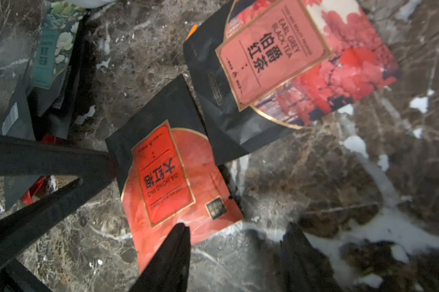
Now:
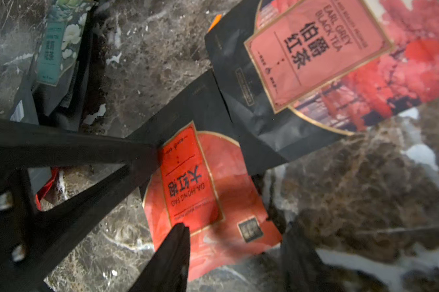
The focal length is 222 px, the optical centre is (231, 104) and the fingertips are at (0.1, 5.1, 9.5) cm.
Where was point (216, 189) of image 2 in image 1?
[188, 177]
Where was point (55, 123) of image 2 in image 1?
[48, 123]
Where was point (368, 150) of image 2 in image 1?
[314, 142]
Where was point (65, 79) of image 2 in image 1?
[58, 83]
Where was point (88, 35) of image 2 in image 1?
[80, 42]
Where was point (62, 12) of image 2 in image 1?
[55, 21]
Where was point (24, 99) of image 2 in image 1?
[19, 101]
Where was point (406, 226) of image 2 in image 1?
[343, 205]
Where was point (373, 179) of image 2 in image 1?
[318, 166]
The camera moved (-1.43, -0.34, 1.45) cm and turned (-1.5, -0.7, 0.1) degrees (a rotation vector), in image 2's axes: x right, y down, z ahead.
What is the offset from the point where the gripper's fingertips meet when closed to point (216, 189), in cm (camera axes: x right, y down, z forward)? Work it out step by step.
Same point in image 1: (188, 177)
Lens distortion: small
With the camera's turn undone = (188, 177) rotated by (1.5, 0.7, -0.1) degrees = (191, 171)
Disparity in x = 191 - 216 = -25 px
Pixels from centre = 191 - 231 = -40 px
Depth = (focal length * move right - pixels from centre * move ahead) / disparity = (222 * (-1.43) - (-40) * 1.45) / (-25) = (-317.46 - (-58)) / (-25) = -259.46 / (-25) = 10.4 cm
Right of the camera ≈ -0.7 cm
Down from the camera ≈ 3.7 cm
From the fingertips = (right, down, depth) - fingertips = (-0.7, 3.7, 10.4) - (0.1, 5.1, 9.5) = (-0.8, -1.4, 0.9) cm
Between the fingers? maybe
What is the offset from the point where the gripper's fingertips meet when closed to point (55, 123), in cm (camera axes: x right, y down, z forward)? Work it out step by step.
Same point in image 1: (48, 123)
Lens distortion: small
With the camera's turn undone = (48, 123) rotated by (1.5, 0.7, -0.1) degrees = (53, 117)
Disparity in y = 117 - 123 = -6 px, too small to triangulate
Estimated depth ≈ 17.1 cm
Right of the camera ≈ -13.6 cm
Down from the camera ≈ 1.3 cm
From the fingertips = (right, down, depth) - fingertips = (-13.6, 1.3, 17.1) - (0.1, 5.1, 9.5) = (-13.7, -3.8, 7.6) cm
Between the fingers? no
